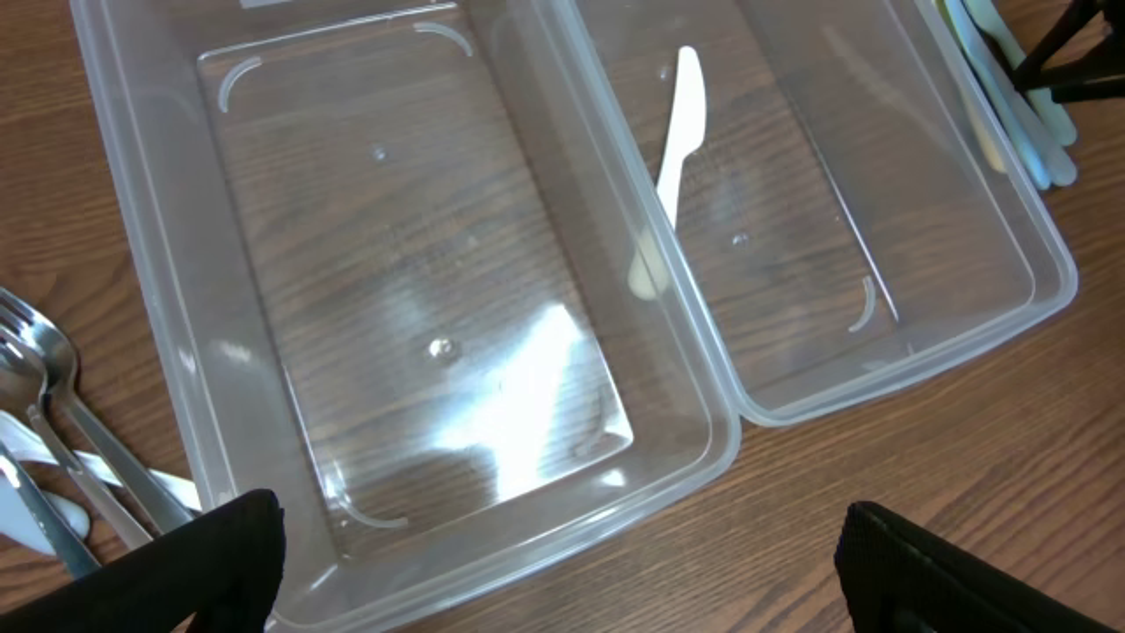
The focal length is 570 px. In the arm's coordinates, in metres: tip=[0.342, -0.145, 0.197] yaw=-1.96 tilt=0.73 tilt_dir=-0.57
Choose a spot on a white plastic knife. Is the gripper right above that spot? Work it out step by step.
White plastic knife: at (689, 102)
Going straight down, the gripper lands at: (497, 486)
Gap right in the picture ~ 0.110 m
Gap up in the picture ~ 0.234 m
Picture right, in the arm's axes = (cos(yaw), sin(yaw)) = (cos(-1.96), sin(-1.96)) = (-0.379, -0.925)
Picture up, in the arm's axes = (-sin(yaw), cos(yaw)) = (0.925, -0.379)
Move = gap right * picture right + gap up * picture up = 0.110 * (-0.379, -0.925) + 0.234 * (0.925, -0.379) = (0.175, -0.190) m
Target = tip + move = (0.342, -0.145) + (0.175, -0.190) = (0.517, -0.335) m
Distance to move = sqrt(0.175**2 + (-0.190)**2) = 0.258 m
Lined up (within 0.02 m)? 0.258 >= 0.02, so no
